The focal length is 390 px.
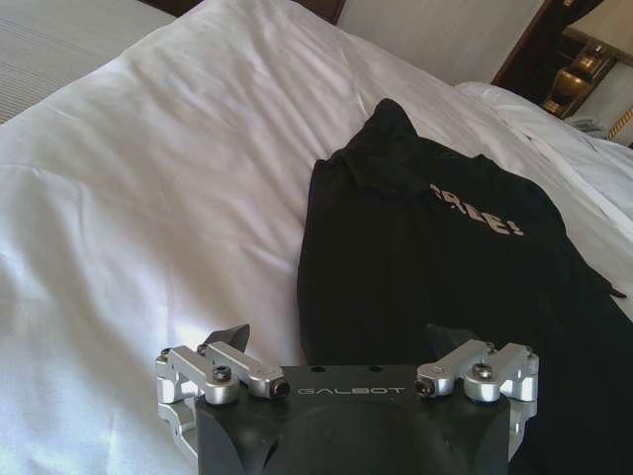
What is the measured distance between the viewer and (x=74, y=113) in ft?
1.126

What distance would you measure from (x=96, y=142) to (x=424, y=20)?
141.44 inches

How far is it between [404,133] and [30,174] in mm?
511

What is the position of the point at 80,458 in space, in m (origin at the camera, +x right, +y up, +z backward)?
(-0.099, -0.090, -0.160)

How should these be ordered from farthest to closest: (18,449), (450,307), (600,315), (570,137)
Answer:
(570,137)
(600,315)
(450,307)
(18,449)

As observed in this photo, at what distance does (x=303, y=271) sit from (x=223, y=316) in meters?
0.082

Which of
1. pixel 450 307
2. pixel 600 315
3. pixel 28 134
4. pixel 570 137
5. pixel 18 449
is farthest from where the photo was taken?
pixel 570 137

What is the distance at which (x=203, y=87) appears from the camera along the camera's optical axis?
513mm

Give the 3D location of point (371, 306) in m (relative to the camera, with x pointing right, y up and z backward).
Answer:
(0.043, -0.052, -0.318)

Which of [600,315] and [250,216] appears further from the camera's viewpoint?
[600,315]

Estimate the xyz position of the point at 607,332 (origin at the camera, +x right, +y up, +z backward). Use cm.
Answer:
(34.0, -10.5, -45.3)

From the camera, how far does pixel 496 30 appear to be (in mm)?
3307

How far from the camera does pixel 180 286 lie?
247 millimetres

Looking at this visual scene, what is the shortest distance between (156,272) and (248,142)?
0.793ft

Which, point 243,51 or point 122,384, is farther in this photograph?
point 243,51

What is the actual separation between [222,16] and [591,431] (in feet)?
3.260

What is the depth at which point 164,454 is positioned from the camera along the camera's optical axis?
176 millimetres

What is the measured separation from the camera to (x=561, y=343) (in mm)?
397

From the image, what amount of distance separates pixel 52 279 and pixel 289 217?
0.641 feet

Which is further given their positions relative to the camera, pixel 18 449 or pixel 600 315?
pixel 600 315

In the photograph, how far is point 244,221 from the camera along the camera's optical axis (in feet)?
1.070

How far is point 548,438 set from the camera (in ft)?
0.972

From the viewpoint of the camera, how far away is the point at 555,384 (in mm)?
346
